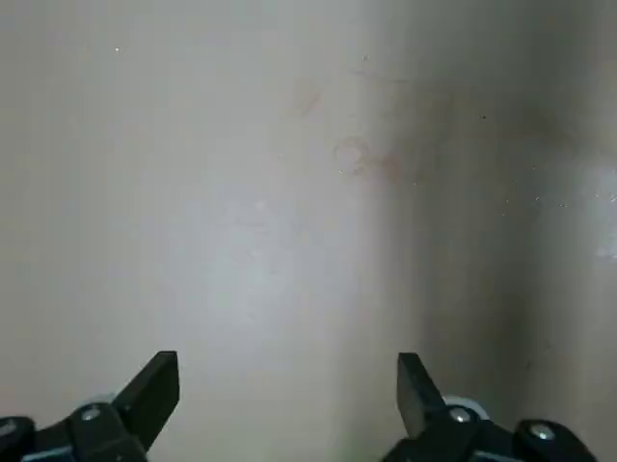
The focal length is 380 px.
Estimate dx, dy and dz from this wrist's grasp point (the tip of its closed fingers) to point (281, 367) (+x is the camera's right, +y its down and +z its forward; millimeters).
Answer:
(-39, 169, 469)

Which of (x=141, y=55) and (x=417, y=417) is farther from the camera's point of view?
(x=141, y=55)

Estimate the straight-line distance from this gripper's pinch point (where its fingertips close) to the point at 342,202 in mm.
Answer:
434

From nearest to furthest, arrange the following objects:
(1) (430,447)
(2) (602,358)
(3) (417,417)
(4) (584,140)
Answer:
1. (1) (430,447)
2. (3) (417,417)
3. (4) (584,140)
4. (2) (602,358)

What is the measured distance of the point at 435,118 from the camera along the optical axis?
546 millimetres

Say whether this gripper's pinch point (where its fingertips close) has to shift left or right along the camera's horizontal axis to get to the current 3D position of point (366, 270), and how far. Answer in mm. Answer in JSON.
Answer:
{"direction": "right", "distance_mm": 97}

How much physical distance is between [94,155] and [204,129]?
181mm

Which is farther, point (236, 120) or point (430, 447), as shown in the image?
point (236, 120)

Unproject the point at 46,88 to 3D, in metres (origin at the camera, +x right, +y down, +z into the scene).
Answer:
(-0.402, -0.227, 0.566)

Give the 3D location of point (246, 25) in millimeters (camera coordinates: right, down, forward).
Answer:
(-93, -306, 538)

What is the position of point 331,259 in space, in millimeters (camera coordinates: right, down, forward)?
(33, 36, 590)

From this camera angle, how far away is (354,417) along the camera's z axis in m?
0.634

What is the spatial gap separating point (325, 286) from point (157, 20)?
0.470m

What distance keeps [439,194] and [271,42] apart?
0.334 metres

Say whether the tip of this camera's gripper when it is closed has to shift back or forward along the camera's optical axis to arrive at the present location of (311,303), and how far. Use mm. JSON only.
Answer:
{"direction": "forward", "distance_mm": 448}

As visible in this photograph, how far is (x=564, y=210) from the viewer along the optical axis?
55.8 cm

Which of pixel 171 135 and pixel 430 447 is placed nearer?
pixel 430 447

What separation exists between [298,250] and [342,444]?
0.351 meters

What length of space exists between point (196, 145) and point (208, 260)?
0.180 meters

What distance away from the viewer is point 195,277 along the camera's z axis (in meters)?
0.607

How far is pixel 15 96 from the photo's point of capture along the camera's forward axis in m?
0.570

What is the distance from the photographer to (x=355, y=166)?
56.4 centimetres

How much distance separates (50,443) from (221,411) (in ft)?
2.012

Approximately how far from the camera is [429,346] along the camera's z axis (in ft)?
1.986

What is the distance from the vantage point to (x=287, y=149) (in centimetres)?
56.5

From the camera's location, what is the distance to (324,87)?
0.547 metres

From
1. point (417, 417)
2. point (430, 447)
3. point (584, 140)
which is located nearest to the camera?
point (430, 447)
